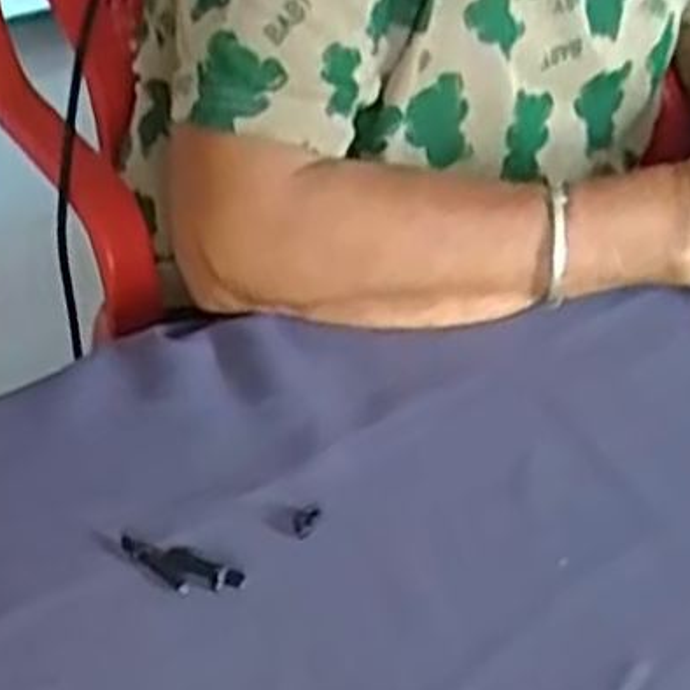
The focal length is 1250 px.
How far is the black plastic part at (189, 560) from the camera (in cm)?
46.9
